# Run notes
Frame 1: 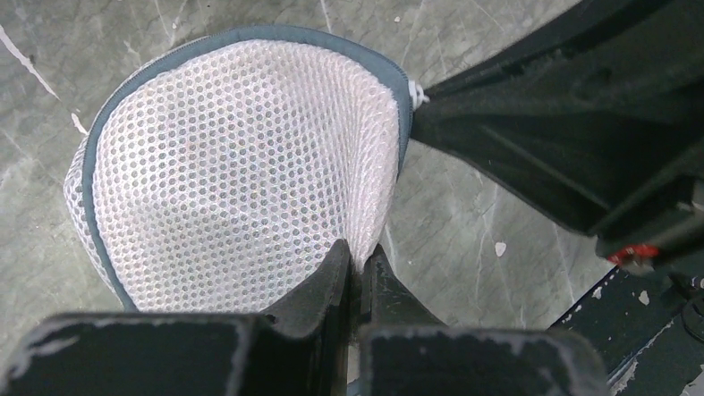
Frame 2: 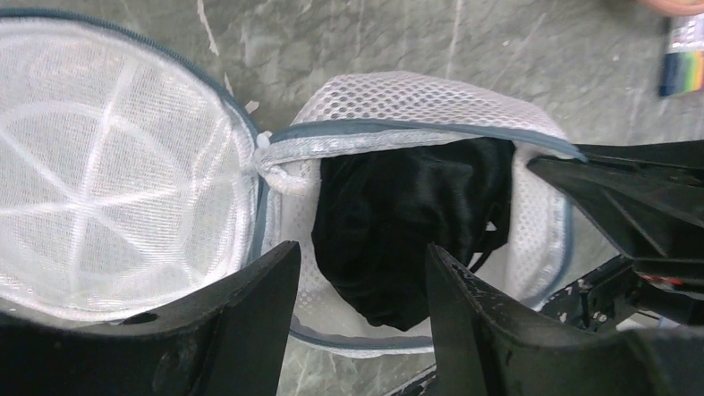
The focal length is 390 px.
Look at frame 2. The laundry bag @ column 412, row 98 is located 6.8 cm from the end effector's fingertips.
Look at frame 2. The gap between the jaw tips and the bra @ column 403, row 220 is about 6.2 cm.
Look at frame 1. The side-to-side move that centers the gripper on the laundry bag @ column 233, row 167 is 5.4 cm left.
